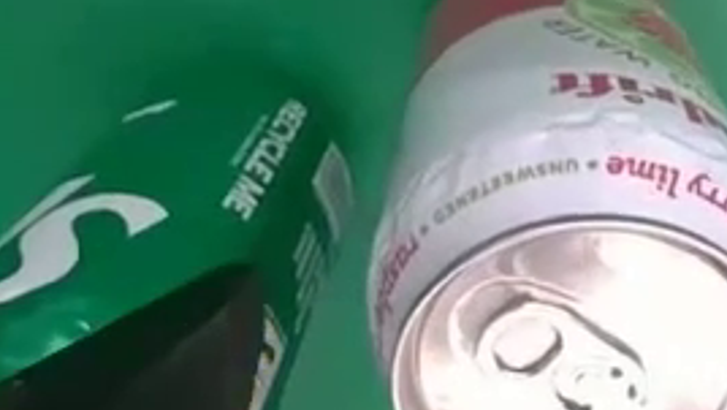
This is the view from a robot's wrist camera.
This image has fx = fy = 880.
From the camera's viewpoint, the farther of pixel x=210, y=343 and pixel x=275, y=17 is pixel x=275, y=17.
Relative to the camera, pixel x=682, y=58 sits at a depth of 151 mm.
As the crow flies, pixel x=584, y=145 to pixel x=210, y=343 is 54 mm.
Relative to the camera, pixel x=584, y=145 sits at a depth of 114 mm.
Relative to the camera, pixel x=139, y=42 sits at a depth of 239 mm.
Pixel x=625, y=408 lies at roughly 125 mm from the camera.
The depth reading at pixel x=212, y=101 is 211 mm.
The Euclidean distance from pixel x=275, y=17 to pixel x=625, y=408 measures 143 mm.
